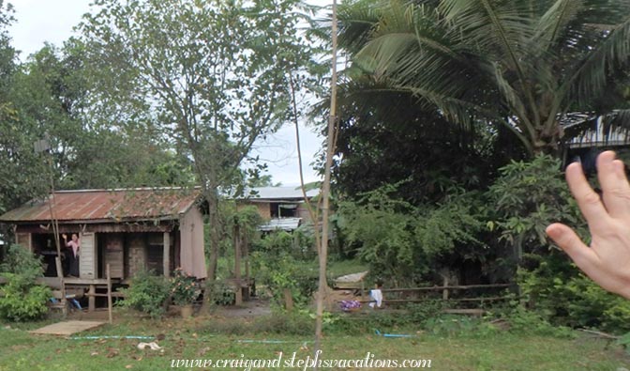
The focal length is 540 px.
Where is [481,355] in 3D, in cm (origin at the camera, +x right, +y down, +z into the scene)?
(214, 218, 689)

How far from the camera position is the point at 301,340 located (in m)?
8.22

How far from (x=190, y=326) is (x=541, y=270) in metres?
6.00

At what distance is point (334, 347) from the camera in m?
7.60

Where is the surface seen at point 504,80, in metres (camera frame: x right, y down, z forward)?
(2.94, -1.62, 8.30)

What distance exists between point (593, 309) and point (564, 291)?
0.52m

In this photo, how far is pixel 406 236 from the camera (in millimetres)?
8945

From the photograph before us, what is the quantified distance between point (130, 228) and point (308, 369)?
667 centimetres

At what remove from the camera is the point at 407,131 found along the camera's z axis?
10.6 metres

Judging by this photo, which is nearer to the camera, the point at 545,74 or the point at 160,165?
the point at 545,74

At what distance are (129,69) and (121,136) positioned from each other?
1.55 metres

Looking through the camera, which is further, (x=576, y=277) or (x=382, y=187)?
(x=382, y=187)

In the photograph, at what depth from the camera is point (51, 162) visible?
12.4 metres

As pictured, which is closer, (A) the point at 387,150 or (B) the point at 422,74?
(B) the point at 422,74

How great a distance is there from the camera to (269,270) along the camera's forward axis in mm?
10383

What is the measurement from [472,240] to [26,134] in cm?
1064

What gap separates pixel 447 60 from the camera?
8.60m

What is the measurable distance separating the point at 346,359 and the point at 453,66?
493 cm

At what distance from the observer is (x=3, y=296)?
10609 millimetres

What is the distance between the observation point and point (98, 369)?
21.8 feet

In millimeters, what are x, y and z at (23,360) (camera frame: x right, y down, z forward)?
(-3922, 2349, 7234)
